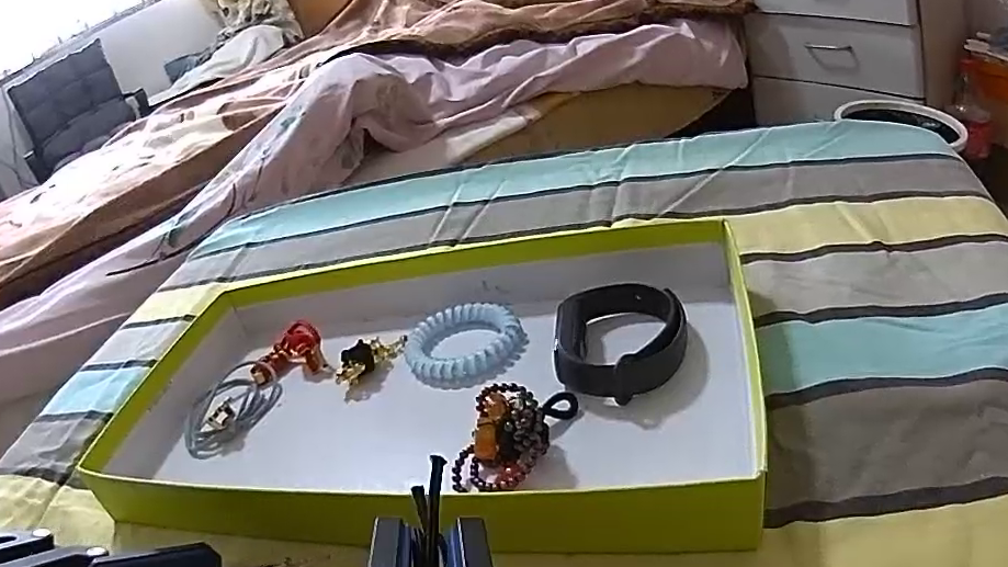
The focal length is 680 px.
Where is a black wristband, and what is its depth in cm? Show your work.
Position in the image: (655, 363)
Edges: (556, 343), (686, 343)
Apparent span = 686 - 556 = 130 px
Actual span ~ 5.0 cm
Depth = focal length * actual span / apparent span = 680 * 5.0 / 130 = 26.2 cm
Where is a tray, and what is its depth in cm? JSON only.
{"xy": [679, 448], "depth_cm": 22.2}
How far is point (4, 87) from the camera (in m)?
2.283
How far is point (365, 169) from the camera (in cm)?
92.6
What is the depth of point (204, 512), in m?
0.254
